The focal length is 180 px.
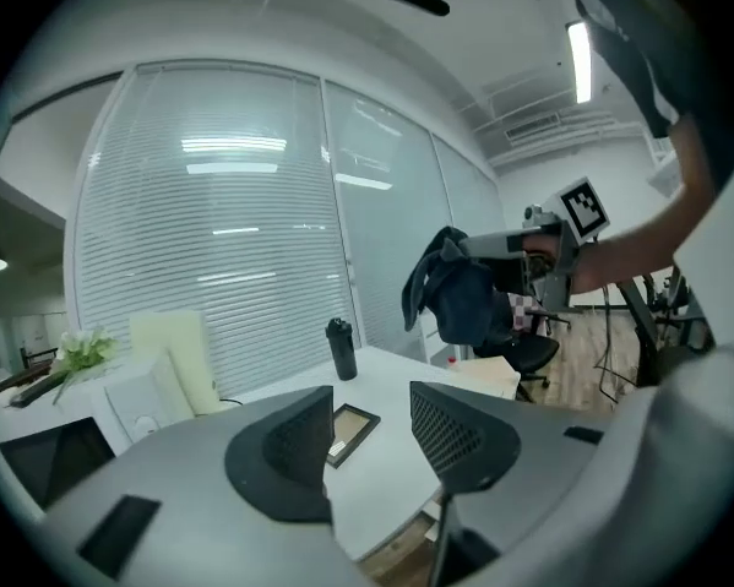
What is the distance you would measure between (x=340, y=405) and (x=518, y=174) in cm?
412.5

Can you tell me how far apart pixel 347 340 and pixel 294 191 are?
636 mm

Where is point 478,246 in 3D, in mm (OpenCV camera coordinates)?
(131, -54, 195)

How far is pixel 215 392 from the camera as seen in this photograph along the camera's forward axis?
44.9 centimetres

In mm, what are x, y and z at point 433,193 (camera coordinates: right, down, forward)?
(522, -790, 1300)

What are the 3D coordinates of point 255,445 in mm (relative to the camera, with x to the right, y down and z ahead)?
(-39, 53, 48)

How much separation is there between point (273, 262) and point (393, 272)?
623 mm

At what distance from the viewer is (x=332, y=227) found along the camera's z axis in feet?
2.62

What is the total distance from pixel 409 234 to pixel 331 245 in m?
0.55

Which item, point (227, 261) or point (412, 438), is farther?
point (227, 261)

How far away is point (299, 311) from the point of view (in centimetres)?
70.4

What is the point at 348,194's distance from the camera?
2.784 feet

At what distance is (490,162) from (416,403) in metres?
4.03

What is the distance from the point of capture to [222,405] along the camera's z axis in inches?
18.04

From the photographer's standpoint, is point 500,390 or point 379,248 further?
point 379,248

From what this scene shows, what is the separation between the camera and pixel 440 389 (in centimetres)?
9.3

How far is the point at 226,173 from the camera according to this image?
522 millimetres

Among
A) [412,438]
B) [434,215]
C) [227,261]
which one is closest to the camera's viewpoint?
[412,438]

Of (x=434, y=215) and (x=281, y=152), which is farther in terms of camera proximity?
(x=434, y=215)

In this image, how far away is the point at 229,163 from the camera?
1.721 ft

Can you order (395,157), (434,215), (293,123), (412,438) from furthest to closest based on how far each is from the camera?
(434,215) → (395,157) → (293,123) → (412,438)

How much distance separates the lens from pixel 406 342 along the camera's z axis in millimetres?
1072

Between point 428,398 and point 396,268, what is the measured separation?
0.96 m
